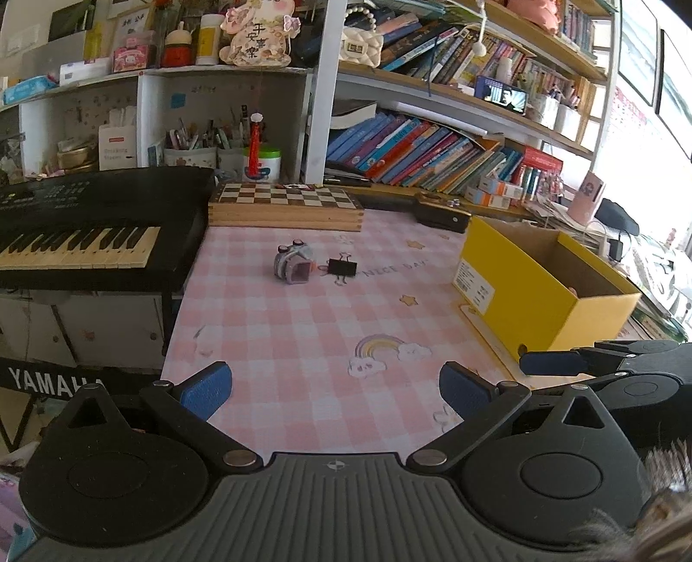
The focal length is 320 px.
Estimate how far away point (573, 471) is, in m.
0.045
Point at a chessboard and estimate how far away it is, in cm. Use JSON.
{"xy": [292, 205], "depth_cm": 55.8}
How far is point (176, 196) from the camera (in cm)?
53.2
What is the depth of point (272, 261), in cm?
47.2
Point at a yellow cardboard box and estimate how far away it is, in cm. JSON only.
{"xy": [517, 272], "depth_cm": 35.5}
